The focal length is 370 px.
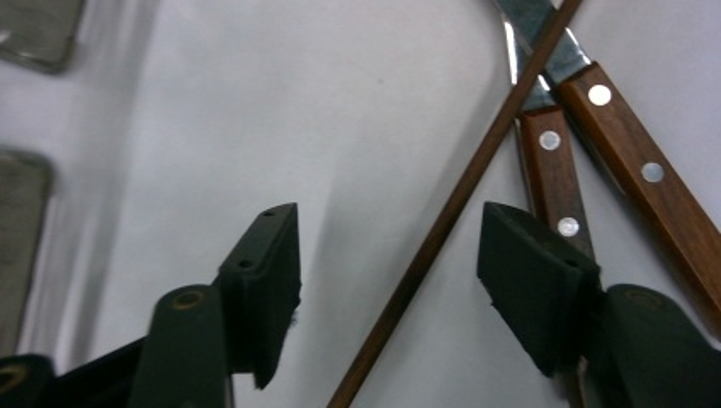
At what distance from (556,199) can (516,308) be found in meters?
0.044

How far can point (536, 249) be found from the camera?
0.074 meters

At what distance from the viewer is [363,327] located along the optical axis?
0.411 ft

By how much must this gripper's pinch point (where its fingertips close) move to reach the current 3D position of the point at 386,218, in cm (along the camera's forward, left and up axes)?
(1.1, 0.1, 0.2)

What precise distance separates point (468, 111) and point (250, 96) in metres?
0.073

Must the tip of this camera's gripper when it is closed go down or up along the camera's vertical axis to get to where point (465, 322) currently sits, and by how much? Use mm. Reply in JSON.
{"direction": "down", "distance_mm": 33}

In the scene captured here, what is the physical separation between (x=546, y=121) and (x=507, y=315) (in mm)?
60

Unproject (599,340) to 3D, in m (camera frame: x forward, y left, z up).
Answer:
(0.062, -0.041, -0.023)

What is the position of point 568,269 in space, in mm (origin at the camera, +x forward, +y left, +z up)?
(66, -38, -12)

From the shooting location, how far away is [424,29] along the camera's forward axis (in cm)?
12.1

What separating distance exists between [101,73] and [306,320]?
0.114 metres

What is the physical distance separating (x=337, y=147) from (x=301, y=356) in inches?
2.88

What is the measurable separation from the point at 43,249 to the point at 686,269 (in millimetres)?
212

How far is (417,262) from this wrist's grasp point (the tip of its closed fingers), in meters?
0.019

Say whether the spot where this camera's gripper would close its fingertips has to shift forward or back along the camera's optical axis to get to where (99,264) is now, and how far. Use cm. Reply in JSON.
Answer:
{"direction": "forward", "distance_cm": 2.0}

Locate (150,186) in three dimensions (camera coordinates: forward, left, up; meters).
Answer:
(0.130, 0.074, 0.006)

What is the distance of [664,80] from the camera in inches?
4.57

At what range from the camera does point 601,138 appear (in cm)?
10.7

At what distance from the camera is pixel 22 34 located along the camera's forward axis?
0.111m

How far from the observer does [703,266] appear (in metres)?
0.106

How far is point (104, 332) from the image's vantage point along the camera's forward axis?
13.3 centimetres

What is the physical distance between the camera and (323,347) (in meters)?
0.127
